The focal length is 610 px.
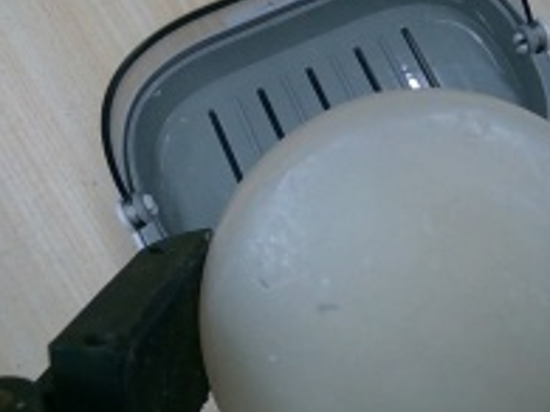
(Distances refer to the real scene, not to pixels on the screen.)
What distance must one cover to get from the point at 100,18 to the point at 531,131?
7.29 inches

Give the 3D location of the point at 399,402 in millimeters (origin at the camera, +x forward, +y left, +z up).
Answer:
(76, -16, -25)

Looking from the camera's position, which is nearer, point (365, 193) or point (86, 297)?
point (365, 193)

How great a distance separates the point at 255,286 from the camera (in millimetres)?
81

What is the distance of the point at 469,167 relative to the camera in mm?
75

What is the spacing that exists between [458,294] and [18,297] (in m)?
0.184

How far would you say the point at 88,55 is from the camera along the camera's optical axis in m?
0.227

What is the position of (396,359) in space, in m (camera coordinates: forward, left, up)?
(0.076, -0.016, -0.020)

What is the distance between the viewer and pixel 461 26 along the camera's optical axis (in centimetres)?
18.9

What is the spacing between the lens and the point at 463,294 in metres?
0.074

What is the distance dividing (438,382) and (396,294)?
1.3 centimetres

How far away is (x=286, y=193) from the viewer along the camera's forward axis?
8.0 cm

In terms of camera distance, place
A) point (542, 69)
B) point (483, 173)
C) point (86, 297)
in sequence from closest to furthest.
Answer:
point (483, 173)
point (542, 69)
point (86, 297)

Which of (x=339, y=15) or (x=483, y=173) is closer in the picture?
(x=483, y=173)

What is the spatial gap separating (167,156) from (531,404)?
139 mm

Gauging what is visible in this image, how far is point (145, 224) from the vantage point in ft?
0.577

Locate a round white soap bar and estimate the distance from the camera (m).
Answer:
[427, 320], 0.075 m

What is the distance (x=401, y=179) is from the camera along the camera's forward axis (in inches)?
3.00
